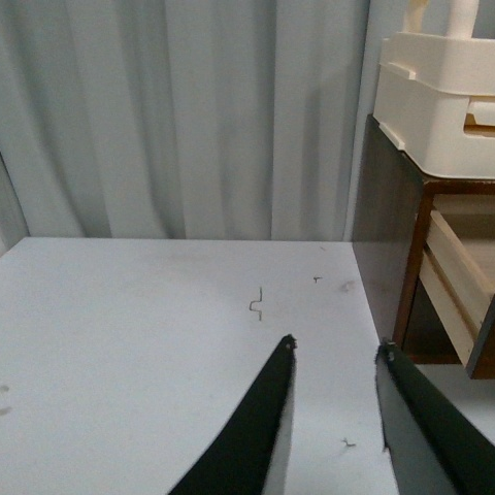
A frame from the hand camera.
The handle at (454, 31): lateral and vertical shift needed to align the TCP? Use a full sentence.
The planar move that aligns the end effector with the handle at (454, 31) is 11.8cm right and 6.0cm up.
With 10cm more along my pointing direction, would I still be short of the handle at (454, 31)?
yes
